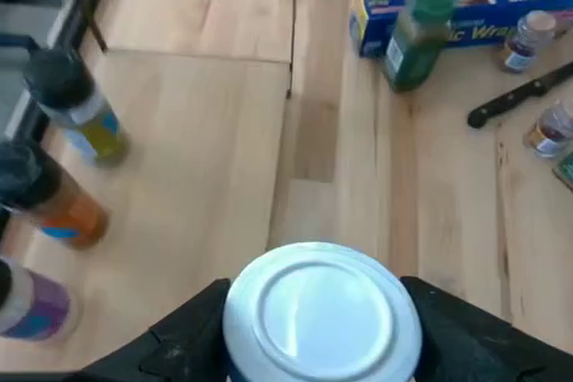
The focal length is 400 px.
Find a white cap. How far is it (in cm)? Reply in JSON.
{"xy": [322, 322], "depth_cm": 8.7}
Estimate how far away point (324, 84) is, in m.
0.46
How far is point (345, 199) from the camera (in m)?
0.41
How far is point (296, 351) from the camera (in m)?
0.08
